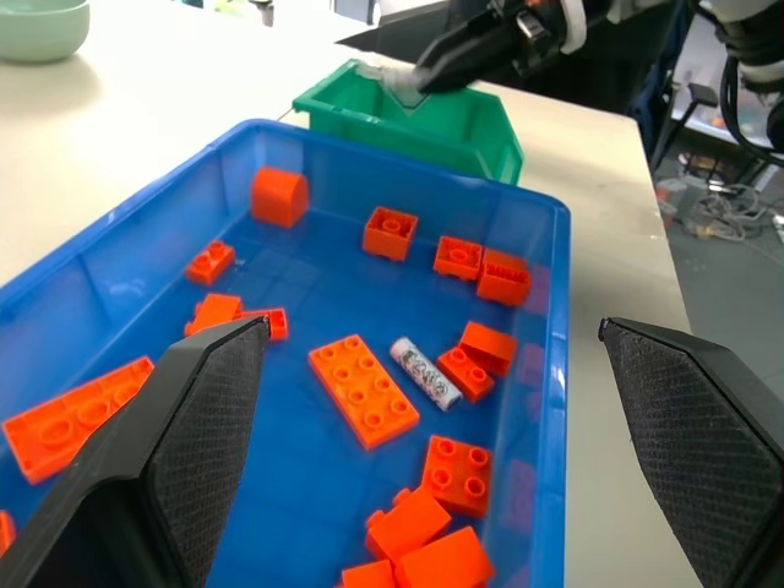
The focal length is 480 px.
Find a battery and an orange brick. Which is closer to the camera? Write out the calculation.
Battery: pixel (404, 352), depth: about 25.2 cm
Orange brick: pixel (380, 413), depth: about 22.1 cm
Depths: 22.1 < 25.2
Closer: orange brick
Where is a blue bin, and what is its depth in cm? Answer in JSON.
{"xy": [107, 300], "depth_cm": 23.0}
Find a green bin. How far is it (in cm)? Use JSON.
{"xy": [456, 115], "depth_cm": 40.9}
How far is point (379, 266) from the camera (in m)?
0.315
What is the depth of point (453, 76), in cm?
32.5
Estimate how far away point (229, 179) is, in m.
0.309
